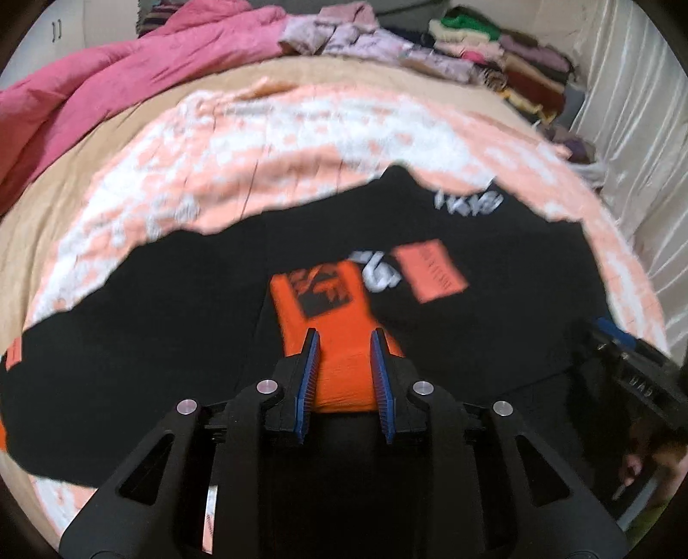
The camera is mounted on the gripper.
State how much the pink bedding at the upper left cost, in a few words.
Can't tell from the photo
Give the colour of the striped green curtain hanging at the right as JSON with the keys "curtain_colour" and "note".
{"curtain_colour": "whitish grey", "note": "The curtain at the right is not green; it is a pale whitish grey."}
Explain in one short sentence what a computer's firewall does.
A firewall monitors network traffic and blocks connections that its rules do not allow.
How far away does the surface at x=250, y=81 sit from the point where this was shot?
Looking through the camera, the surface at x=250, y=81 is about 0.428 m away.
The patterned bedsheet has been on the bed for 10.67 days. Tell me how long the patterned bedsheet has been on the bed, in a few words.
10.67 days
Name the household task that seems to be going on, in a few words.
Folding clothes on a bed
